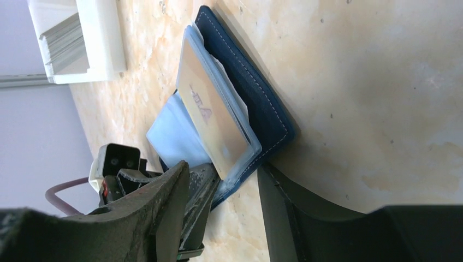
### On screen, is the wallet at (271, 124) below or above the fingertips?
above

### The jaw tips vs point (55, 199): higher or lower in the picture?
higher

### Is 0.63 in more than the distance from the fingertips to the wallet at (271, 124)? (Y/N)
N

